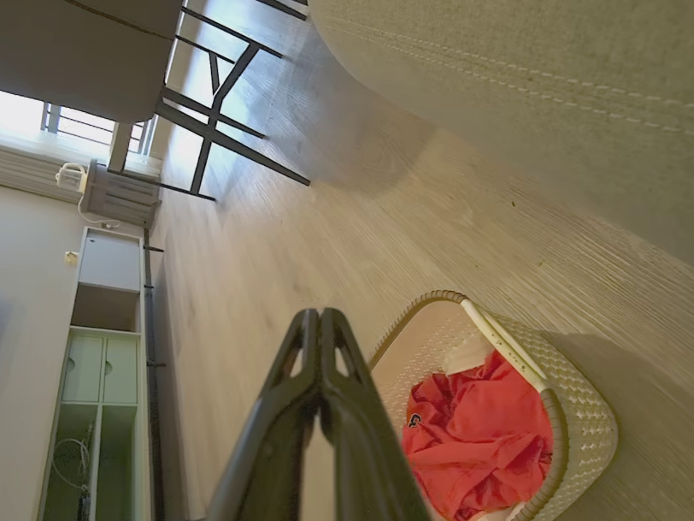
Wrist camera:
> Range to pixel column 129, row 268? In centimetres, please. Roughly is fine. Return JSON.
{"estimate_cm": 229}
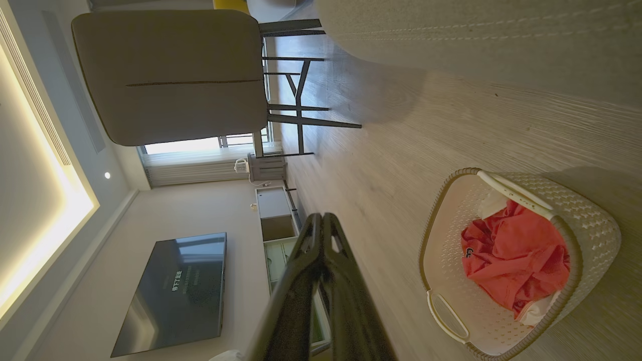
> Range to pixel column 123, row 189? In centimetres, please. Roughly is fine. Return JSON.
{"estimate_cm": 318}
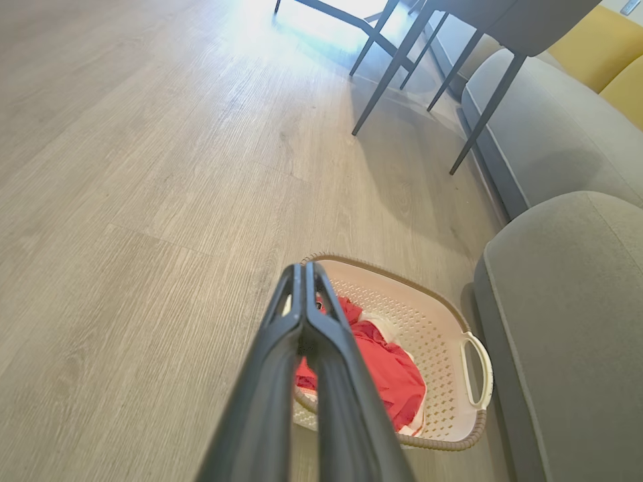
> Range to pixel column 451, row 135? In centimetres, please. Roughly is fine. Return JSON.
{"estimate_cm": 136}
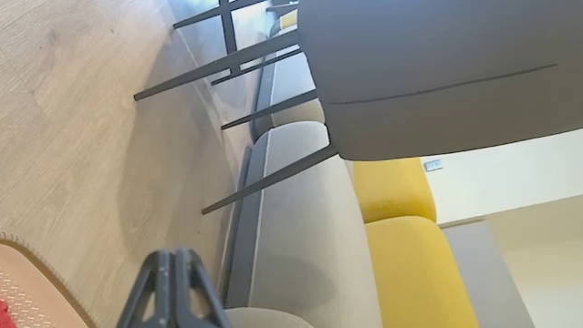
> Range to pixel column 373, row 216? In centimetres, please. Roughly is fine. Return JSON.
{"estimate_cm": 221}
